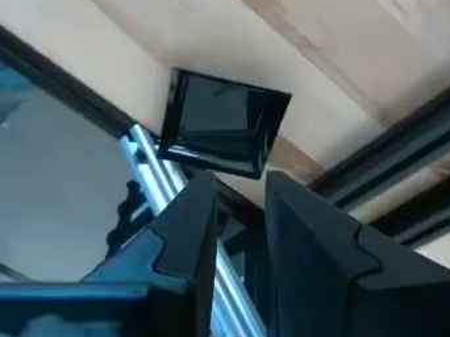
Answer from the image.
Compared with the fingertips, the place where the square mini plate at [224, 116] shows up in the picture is higher.
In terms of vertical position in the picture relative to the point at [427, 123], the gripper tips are further down.
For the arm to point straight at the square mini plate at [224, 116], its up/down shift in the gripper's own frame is 1 inch down.
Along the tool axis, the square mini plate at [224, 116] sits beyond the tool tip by 5 inches.
